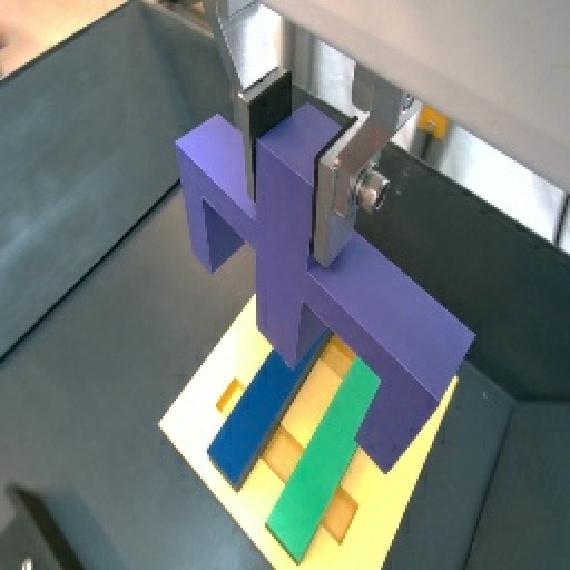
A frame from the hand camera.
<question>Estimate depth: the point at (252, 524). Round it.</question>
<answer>roughly 0.32 m</answer>
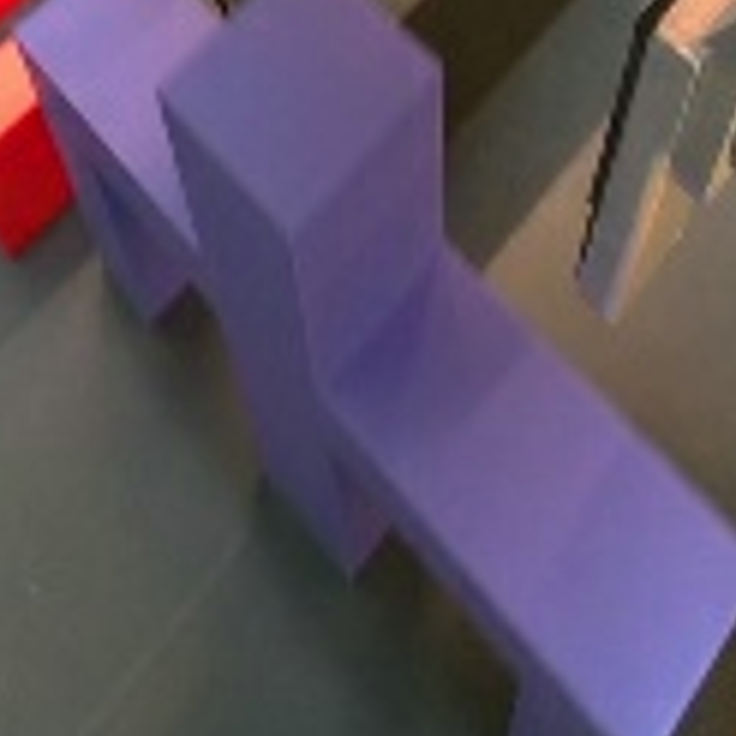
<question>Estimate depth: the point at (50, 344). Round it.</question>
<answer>roughly 0.24 m</answer>
